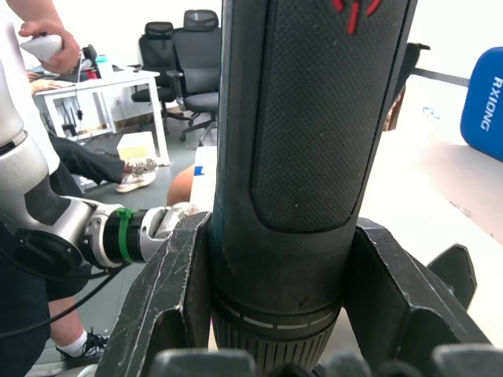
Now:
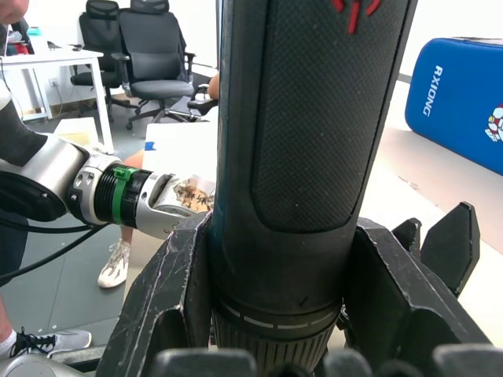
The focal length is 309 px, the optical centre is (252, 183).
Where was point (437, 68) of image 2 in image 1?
[496, 80]
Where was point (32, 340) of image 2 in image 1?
[99, 340]
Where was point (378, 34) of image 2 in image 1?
on the gripper
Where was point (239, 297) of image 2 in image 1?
on the gripper
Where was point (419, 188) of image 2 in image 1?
[472, 215]
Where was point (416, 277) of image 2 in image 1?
on the gripper
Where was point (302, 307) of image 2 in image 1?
on the gripper
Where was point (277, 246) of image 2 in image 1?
on the gripper
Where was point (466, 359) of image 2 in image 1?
on the gripper
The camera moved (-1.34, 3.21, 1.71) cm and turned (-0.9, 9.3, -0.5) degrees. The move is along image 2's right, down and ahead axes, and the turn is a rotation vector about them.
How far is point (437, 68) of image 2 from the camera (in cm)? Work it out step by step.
In image 1: (496, 80)
Lens distortion: small
Corrected for the turn = (496, 80) rotated by (0.9, -9.3, 0.5) degrees = (425, 87)
Parallax in y = 87 − 68 = 19 px
Pixels from centre = 87 − 183 = -96 px
Depth = (focal length × move down − pixels from centre × move ahead) ÷ parallax = (309 × 3.21 − (-96) × 1.71) ÷ 19 = (991.89 − (-164.16)) ÷ 19 = 1156.05 ÷ 19 = 60.8 cm
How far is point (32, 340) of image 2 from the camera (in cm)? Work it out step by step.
In image 1: (99, 340)
Lens distortion: too large to triangulate
Depth by eye ≈ 94.6 cm
